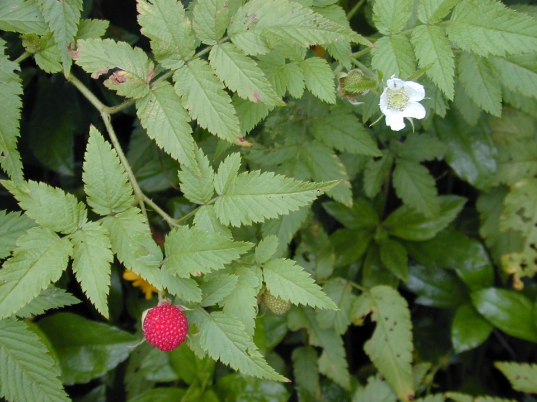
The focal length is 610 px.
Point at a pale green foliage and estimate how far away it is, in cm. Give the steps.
Location: (93, 263)
Edges: (88, 222), (100, 312)
Span in pixels = sqrt((100 - 88)**2 + (312 - 222)**2) = 91 px
Actual span ~ 3.9 cm
Distance from the camera = focal length * actual span / span in pixels = 610 * 3.9 / 91 = 26.1 cm
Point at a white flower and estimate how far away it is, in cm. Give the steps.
Location: (401, 102)
Edges: (392, 129), (409, 81)
Span in pixels = sqrt((409 - 392)**2 + (129 - 81)**2) = 51 px
Actual span ~ 2.4 cm
Distance from the camera = focal length * actual span / span in pixels = 610 * 2.4 / 51 = 28.7 cm
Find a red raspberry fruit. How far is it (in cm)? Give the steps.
Location: (165, 326)
Edges: (155, 306), (174, 348)
Span in pixels = sqrt((174 - 155)**2 + (348 - 306)**2) = 46 px
Actual span ~ 2.0 cm
Distance from the camera = focal length * actual span / span in pixels = 610 * 2.0 / 46 = 26.5 cm
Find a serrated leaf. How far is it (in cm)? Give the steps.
Location: (264, 197)
Edges: (214, 206), (336, 183)
Span in pixels = sqrt((336 - 214)**2 + (206 - 183)**2) = 124 px
Actual span ~ 5.5 cm
Distance from the camera = focal length * actual span / span in pixels = 610 * 5.5 / 124 = 27.1 cm
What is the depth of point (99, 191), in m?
0.270
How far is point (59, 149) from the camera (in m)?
0.376
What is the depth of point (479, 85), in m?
0.319
